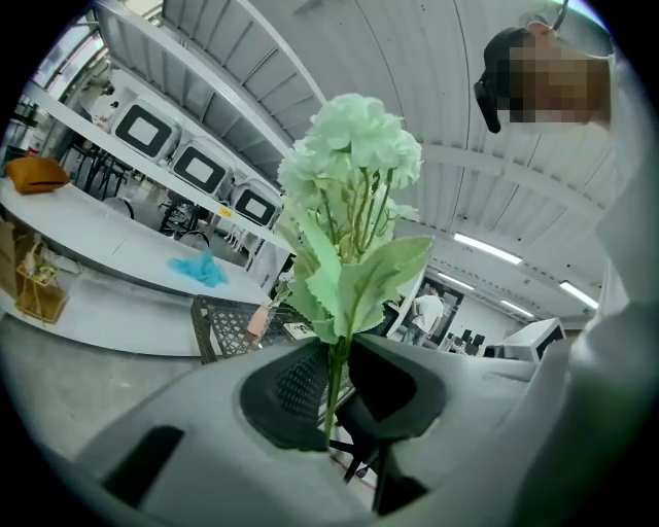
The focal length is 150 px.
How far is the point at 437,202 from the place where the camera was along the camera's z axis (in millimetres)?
2300

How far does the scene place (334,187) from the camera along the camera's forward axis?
0.306 ft

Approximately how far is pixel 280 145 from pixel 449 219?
311.7cm

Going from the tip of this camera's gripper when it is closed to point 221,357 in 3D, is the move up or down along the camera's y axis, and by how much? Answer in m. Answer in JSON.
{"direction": "down", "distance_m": 0.227}

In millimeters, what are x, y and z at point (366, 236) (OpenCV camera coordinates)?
(22, -17, 98)

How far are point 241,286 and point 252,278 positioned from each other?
30.8 cm

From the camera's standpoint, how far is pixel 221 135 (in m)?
0.755

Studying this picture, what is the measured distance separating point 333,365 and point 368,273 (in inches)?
2.83

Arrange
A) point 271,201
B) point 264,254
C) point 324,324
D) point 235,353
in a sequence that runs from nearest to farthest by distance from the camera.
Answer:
point 324,324 < point 235,353 < point 271,201 < point 264,254

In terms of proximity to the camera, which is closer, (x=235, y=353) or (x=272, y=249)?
(x=235, y=353)

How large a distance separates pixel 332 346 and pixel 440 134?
2.269m

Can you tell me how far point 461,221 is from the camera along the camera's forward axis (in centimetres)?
232.4

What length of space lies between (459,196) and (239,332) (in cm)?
298.2

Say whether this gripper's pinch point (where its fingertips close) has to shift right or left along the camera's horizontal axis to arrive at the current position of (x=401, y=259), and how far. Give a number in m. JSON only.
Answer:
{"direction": "right", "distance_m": 0.034}

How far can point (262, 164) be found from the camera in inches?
39.36

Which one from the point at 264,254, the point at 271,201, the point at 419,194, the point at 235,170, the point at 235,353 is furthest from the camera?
the point at 419,194

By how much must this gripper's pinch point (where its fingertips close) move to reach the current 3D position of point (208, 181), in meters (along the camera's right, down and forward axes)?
(-0.605, -0.451, 0.478)

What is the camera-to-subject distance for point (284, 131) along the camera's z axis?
1110 mm

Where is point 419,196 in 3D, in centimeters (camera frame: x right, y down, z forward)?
(157.8, -120.1, 243.2)

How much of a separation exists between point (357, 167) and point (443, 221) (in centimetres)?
348.3

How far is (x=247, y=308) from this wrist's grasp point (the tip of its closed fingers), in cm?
76.5

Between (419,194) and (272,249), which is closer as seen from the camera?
(272,249)

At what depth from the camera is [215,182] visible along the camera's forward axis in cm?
61.2

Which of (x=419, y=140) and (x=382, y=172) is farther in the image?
(x=419, y=140)

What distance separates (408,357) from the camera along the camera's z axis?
0.213ft

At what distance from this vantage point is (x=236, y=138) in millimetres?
755

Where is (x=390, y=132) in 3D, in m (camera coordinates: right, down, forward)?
(0.040, -0.087, 0.081)
